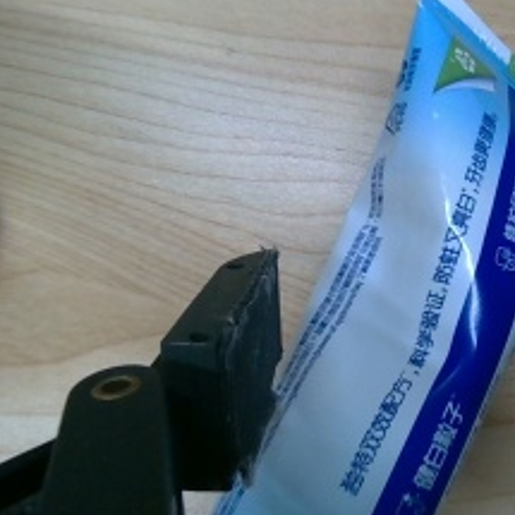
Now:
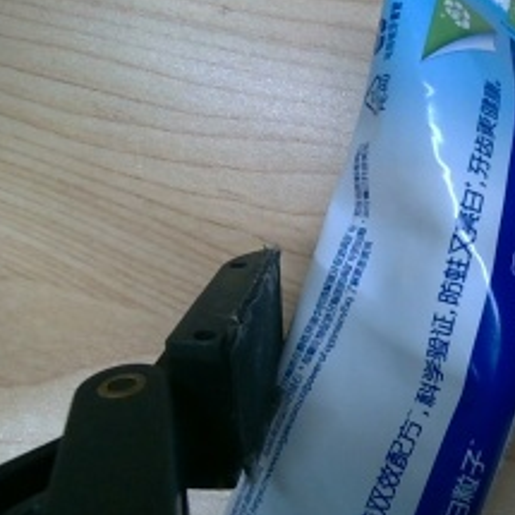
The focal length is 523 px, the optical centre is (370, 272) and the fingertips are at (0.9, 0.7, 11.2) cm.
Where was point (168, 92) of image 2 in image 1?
[182, 117]
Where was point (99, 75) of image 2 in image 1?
[123, 104]
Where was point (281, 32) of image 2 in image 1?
[278, 69]
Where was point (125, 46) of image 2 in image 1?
[147, 81]
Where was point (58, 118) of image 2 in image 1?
[88, 139]
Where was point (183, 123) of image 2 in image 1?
[193, 142]
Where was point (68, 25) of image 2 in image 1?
[99, 64]
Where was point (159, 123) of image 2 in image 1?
[173, 142]
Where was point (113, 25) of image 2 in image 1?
[136, 64]
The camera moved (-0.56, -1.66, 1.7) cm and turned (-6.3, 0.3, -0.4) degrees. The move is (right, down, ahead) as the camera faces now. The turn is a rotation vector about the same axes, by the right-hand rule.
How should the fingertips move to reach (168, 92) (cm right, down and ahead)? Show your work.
Same point in image 1: (182, 117)
Lens distortion: small
Without the rotation = (182, 117) rotated by (6.3, -0.3, 0.4) degrees = (173, 50)
Disparity in y = 50 - 92 = -42 px
Pixels from centre = 50 - 272 = -222 px
Depth = (focal length * move down - pixels from centre * move ahead) / disparity = (523 * (-1.66) - (-222) * 1.7) / (-42) = (-868.18 - (-377.4)) / (-42) = -490.78 / (-42) = 11.7 cm
Right of the camera = (x - centre x) * depth / focal length = (168 - 370) * 11.7 / 523 = -4.5 cm
Down from the camera = (y - centre y) * depth / focal length = (92 - 272) * 11.7 / 523 = -4.0 cm
From the fingertips = (right, down, depth) - fingertips = (-4.5, -4.0, 11.7) - (0.9, 0.7, 11.2) = (-5.4, -4.7, 0.5) cm
Would closing now pinch that exact spot? no
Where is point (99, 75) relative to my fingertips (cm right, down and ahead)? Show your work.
Same point in image 1: (123, 104)
Lens distortion: small
Without the rotation = (123, 104) rotated by (6.3, -0.3, 0.4) degrees = (110, 36)
Disparity in y = 36 - 75 = -39 px
Pixels from centre = 36 - 272 = -236 px
Depth = (focal length * move down - pixels from centre * move ahead) / disparity = (523 * (-1.66) - (-236) * 1.7) / (-39) = (-868.18 - (-401.2)) / (-39) = -466.98 / (-39) = 12.0 cm
Right of the camera = (x - centre x) * depth / focal length = (99 - 370) * 12.0 / 523 = -6.2 cm
Down from the camera = (y - centre y) * depth / focal length = (75 - 272) * 12.0 / 523 = -4.5 cm
From the fingertips = (right, down, depth) - fingertips = (-6.2, -4.5, 12.0) - (0.9, 0.7, 11.2) = (-7.1, -5.2, 0.8) cm
Would closing now pinch that exact spot? no
